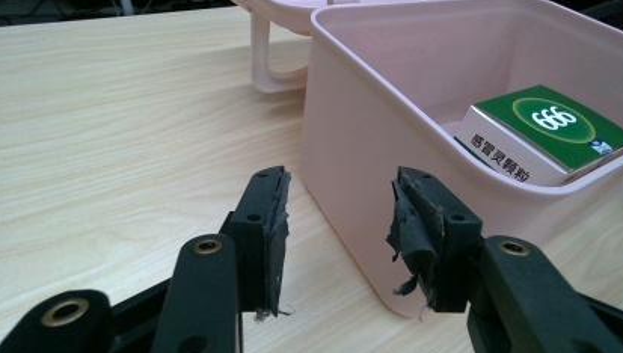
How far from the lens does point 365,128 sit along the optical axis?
0.171 metres

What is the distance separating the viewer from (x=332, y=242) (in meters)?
0.232

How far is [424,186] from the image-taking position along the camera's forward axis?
92mm

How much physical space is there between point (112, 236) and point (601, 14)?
1.371 feet

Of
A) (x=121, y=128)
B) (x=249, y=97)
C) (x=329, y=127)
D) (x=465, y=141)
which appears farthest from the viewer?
(x=249, y=97)

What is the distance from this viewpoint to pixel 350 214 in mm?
212

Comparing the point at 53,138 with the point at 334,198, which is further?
the point at 53,138

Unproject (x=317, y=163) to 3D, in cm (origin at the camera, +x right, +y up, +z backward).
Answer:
(0.4, 0.9, -23.3)

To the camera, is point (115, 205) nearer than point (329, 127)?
No

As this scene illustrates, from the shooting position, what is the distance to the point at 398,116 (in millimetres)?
144

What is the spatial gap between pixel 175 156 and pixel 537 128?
0.274 meters

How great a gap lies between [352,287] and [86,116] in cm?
27.2

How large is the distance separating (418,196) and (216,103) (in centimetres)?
28.1

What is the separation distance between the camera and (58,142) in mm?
268

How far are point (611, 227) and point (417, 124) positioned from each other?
0.260 m

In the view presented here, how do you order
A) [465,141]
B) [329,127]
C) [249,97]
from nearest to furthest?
[329,127] < [465,141] < [249,97]

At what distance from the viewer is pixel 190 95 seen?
1.093 feet

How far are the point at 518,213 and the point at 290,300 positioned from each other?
0.140 meters

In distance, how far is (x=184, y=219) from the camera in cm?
23.1

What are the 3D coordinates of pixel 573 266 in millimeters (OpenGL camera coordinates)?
(196, -67, -240)

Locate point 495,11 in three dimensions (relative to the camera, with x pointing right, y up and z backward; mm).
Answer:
(151, 136, -266)

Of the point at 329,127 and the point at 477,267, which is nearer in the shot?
the point at 477,267

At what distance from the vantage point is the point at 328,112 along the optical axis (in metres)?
0.200
